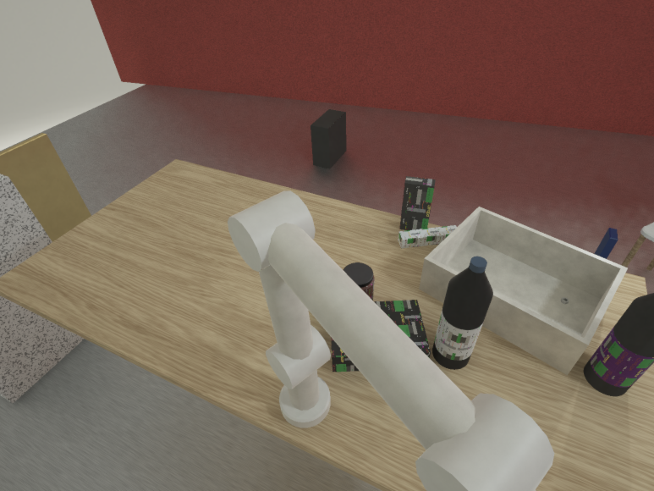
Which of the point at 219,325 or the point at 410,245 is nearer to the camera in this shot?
the point at 219,325

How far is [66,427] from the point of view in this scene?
180.9cm

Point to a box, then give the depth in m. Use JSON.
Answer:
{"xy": [424, 236], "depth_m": 1.216}

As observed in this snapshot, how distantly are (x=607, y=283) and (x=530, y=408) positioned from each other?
42.3cm

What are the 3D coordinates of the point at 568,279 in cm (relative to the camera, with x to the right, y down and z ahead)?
(67.3, 9.6, 108.9)

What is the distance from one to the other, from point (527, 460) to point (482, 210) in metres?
0.935

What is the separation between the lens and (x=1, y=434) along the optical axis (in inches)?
70.81

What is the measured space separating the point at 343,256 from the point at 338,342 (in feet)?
2.575

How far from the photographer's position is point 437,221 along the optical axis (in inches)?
110.93

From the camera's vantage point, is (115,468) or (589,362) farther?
(115,468)

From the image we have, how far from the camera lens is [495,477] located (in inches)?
12.51

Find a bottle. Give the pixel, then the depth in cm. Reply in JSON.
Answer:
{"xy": [463, 315], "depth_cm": 78.8}

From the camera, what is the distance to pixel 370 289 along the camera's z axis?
1000mm

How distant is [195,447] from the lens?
1.722 meters

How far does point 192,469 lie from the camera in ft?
5.433

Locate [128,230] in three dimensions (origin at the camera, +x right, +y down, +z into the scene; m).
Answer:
(-0.683, -0.051, 1.354)

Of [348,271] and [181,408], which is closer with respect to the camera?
[348,271]

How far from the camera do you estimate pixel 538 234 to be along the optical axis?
108.1 cm

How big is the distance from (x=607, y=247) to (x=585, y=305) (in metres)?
1.218
